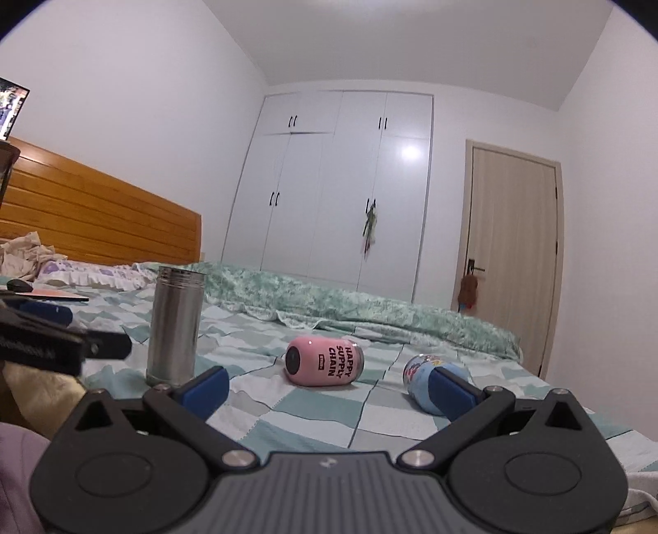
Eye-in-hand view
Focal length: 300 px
What's the range from the camera to the pink cup at (x=325, y=360), in meters? About 0.45 m from the camera.
When you look at this picture and think about how far things are from the camera, which would you say is nearer, point (x=334, y=189) or point (x=250, y=352)? Point (x=250, y=352) sits closer.
how far behind point (x=150, y=157), depth-wise, is point (x=465, y=139), in meters? Depth difference is 0.52 m.
